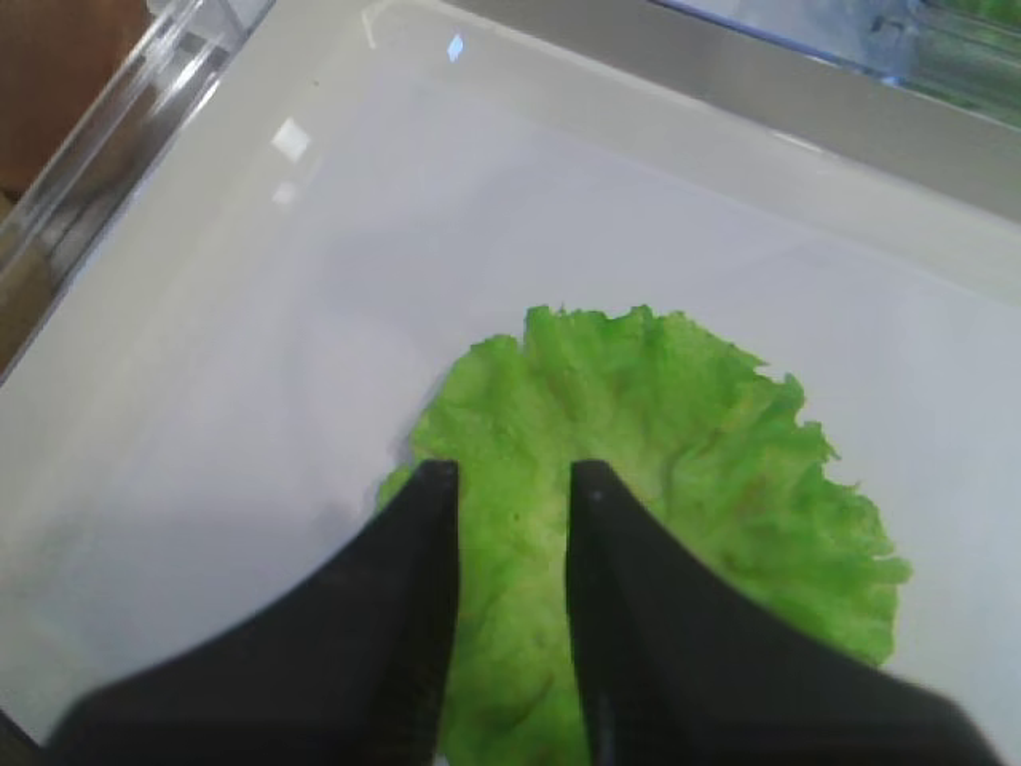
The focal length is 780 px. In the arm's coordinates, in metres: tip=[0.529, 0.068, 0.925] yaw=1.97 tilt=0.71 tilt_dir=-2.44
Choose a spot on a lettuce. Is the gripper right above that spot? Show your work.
Lettuce: at (669, 461)
Where the gripper would land: (591, 548)
Error right in the picture ≈ 0.021 m
Error up in the picture ≈ 0.022 m
Picture right, in the arm's axes = (cos(yaw), sin(yaw)) = (cos(1.97), sin(1.97)) = (-0.389, 0.921)
Picture up, in the arm's axes = (-sin(yaw), cos(yaw)) = (-0.921, -0.389)
Move = error right × picture right + error up × picture up = 0.021 × (-0.389, 0.921) + 0.022 × (-0.921, -0.389) = (-0.028, 0.011) m
New position = tip + move = (0.529, 0.068) + (-0.028, 0.011) = (0.501, 0.079) m
Length of the move = √((-0.028)² + 0.011²) = 0.030 m
Lined up (within 0.02 m)? 0.030 ≥ 0.02, so no
